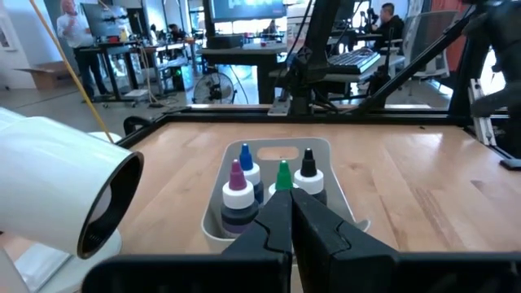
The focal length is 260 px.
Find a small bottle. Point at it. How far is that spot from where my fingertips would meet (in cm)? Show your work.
Where the fingertips would meet: pixel (286, 195), depth ≈ 11.0 cm
Small bottle: pixel (239, 207), depth ≈ 23.1 cm
Forward = object depth − fingertip depth = 23.1 − 11.0 = 12.1 cm
Right of the fingertips ≈ -3.0 cm
Down from the fingertips ≈ 3.2 cm
Straight-line distance = √(forward² + right² + down²) = √(12.1² + (-3.0)² + 3.2²) = 12.9 cm
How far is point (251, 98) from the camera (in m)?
3.179
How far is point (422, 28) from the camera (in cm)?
287.3
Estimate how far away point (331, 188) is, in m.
0.328
